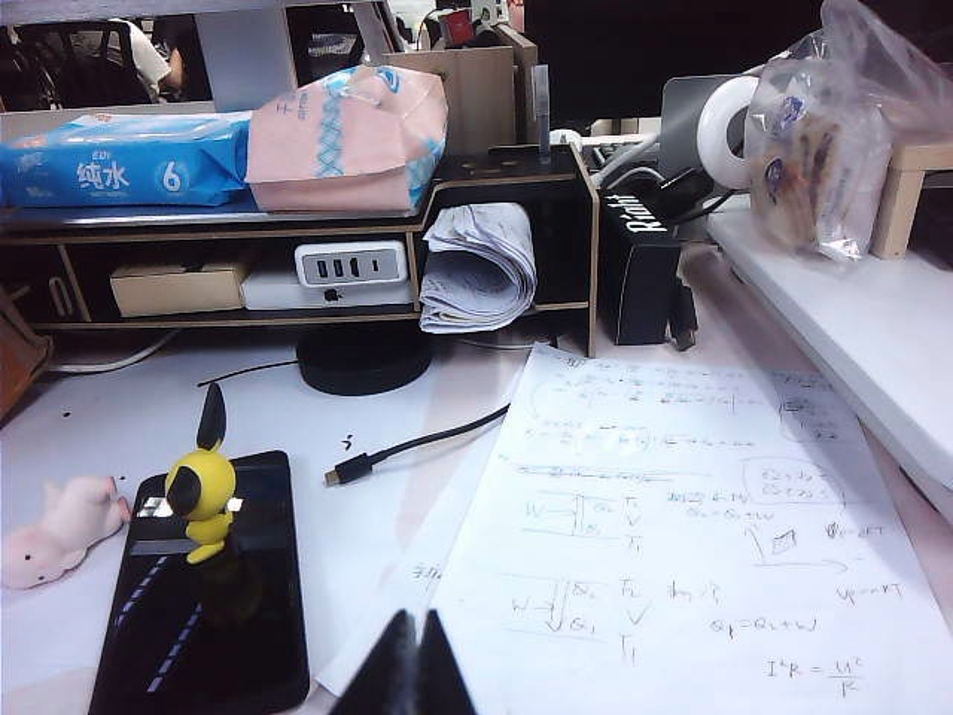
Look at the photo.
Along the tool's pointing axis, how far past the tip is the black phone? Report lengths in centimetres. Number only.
12.7
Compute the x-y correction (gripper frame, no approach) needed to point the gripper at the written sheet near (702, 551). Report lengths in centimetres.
right: 10.8 and down: 16.6
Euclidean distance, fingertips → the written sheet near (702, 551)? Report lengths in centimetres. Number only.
25.8
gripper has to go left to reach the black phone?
Yes
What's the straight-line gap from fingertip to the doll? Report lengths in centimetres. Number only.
31.0
